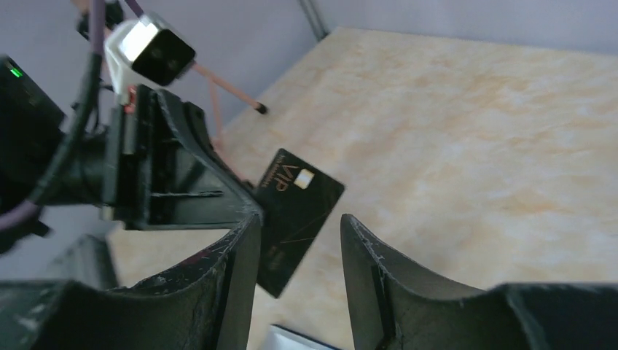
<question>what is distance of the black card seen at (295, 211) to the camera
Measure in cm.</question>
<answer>The black card seen at (295, 211) sits about 20.3cm away.</answer>
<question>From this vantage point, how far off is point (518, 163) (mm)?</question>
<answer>Its depth is about 363mm.</answer>
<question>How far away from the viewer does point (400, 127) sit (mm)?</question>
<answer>Approximately 477mm.</answer>
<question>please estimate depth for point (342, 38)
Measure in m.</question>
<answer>0.724m.</answer>
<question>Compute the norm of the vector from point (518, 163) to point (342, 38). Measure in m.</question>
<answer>I get 0.500m.</answer>
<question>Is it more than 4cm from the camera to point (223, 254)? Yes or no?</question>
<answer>yes</answer>
